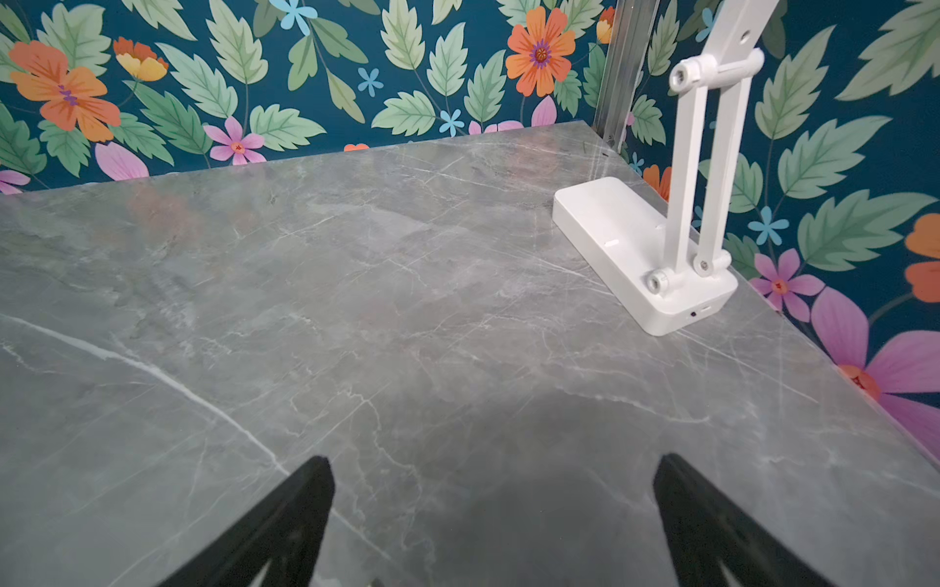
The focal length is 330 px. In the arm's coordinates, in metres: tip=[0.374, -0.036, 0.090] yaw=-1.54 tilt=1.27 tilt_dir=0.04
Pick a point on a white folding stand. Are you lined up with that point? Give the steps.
White folding stand: at (670, 280)
Going straight down, the gripper lands at: (489, 540)
Gap right in the picture ≈ 0.115 m
Gap up in the picture ≈ 0.121 m
Picture right, in the arm's axes = (cos(yaw), sin(yaw)) = (cos(-1.54), sin(-1.54)) = (0.031, -1.000)
Picture up, in the arm's axes = (-sin(yaw), cos(yaw)) = (1.000, 0.031)
Move = gap right × picture right + gap up × picture up = 0.115 × (0.031, -1.000) + 0.121 × (1.000, 0.031) = (0.125, -0.111) m
New position = tip + move = (0.374, -0.036) + (0.125, -0.111) = (0.499, -0.147) m
Distance to move = √(0.125² + (-0.111)²) = 0.167 m
Lined up (within 0.02 m)? 0.167 ≥ 0.02, so no
